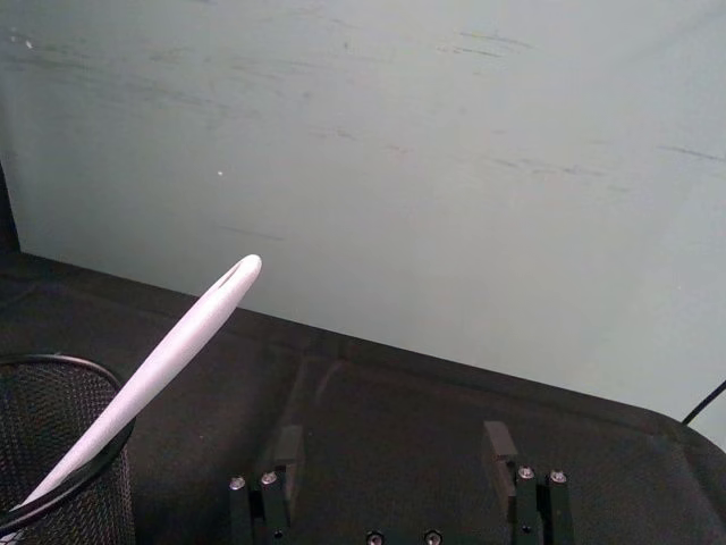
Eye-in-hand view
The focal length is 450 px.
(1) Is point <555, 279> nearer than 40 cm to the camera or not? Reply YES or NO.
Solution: NO.
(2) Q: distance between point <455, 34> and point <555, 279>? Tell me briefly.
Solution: Measured point to point, point <455, 34> and point <555, 279> are 37.4 cm apart.
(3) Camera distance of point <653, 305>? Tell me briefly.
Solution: In camera coordinates, point <653, 305> has a depth of 66.0 cm.
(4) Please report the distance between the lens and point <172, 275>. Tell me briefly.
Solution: Relative to the camera, point <172, 275> sits at a depth of 80.6 cm.
